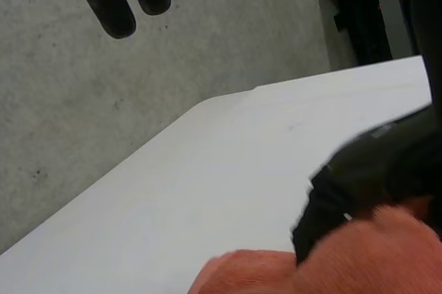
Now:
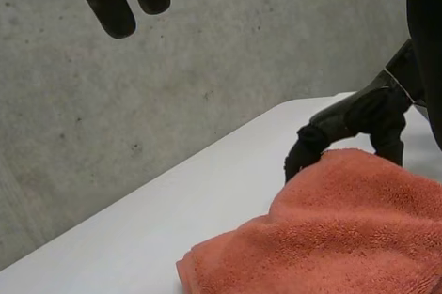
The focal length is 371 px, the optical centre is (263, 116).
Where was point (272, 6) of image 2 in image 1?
[177, 2]
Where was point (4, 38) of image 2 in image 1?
out of view
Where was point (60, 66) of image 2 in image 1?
out of view
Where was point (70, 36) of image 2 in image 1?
out of view
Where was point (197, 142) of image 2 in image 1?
[112, 156]
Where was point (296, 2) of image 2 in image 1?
out of view
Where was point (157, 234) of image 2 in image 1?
[73, 272]
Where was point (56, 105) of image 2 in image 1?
out of view
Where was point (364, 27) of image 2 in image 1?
[274, 17]
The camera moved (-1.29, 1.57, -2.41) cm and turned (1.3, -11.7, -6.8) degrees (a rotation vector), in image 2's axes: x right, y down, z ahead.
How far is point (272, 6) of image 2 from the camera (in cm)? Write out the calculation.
In image 1: (177, 2)
Lens distortion: small
Corrected for the turn = (177, 2) rotated by (-1.3, 11.7, 6.8) degrees = (267, 9)
Disparity in x = 267 - 272 = -5 px, too small to triangulate
Estimated depth ≈ 101.2 cm
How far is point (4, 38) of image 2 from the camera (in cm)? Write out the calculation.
In image 1: out of view, so can't triangulate
Estimated depth ≈ 58.0 cm
